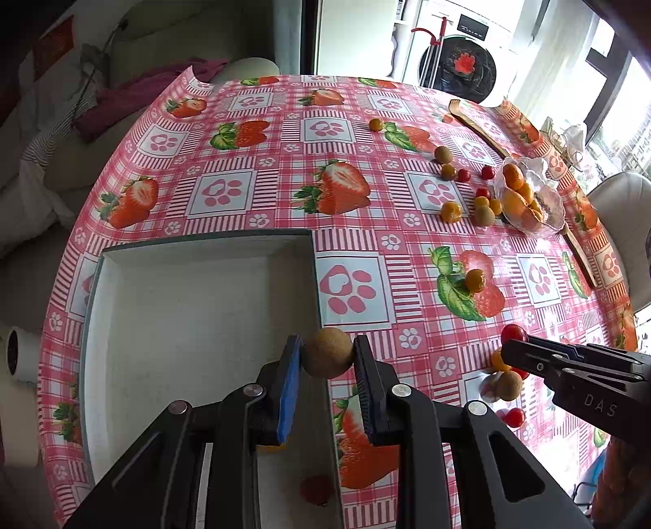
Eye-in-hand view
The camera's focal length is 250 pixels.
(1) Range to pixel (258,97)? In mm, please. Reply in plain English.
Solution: From the lens, pixel (258,97) is about 361 mm away.
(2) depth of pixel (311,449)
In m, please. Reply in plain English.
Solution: The depth of pixel (311,449) is 0.149 m.
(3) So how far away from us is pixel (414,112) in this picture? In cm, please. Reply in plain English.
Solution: Looking through the camera, pixel (414,112) is about 37.5 cm away.
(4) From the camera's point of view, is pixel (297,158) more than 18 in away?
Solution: no
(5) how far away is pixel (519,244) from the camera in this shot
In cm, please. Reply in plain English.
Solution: Measured from the camera, pixel (519,244) is 25.3 cm away.
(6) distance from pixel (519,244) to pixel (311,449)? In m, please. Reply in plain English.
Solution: The distance from pixel (519,244) to pixel (311,449) is 0.325 m.
